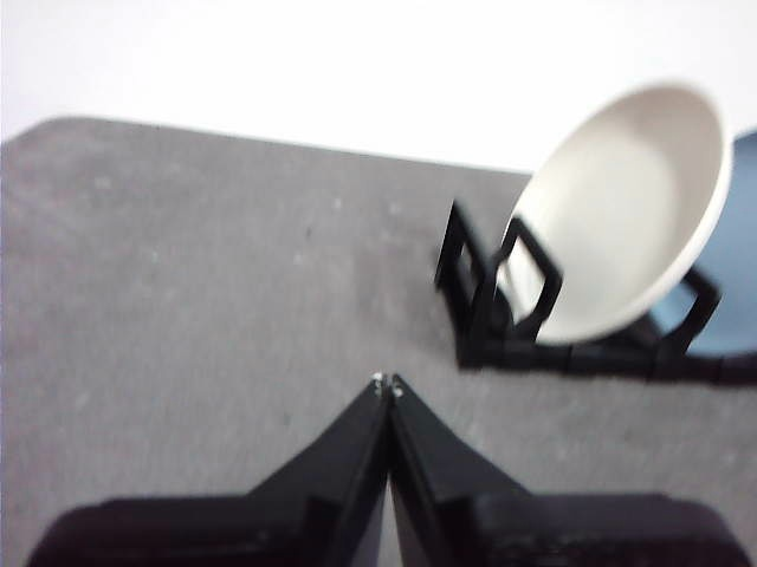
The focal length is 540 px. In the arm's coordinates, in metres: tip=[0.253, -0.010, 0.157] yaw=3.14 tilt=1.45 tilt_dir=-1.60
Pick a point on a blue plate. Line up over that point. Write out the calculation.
Blue plate: at (726, 260)
Where the gripper would land: below the image
Error right in the image: about 0.292 m
Error up in the image: about 0.293 m
Image right, in the arm's axes = (cos(yaw), sin(yaw)) = (cos(3.14), sin(3.14)) = (-1.000, 0.002)
Image up, in the arm's axes = (-sin(yaw), cos(yaw)) = (-0.002, -1.000)
Move = error right * image right + error up * image up = 0.292 * (-1.000, 0.002) + 0.293 * (-0.002, -1.000) = (-0.293, -0.292) m
Goal = tip + move = (0.253, -0.010) + (-0.293, -0.292) = (-0.040, -0.302) m
Length of the move = sqrt((-0.293)^2 + (-0.292)^2) = 0.414 m
Already lined up (within 0.02 m)? 0.414 >= 0.02, so no
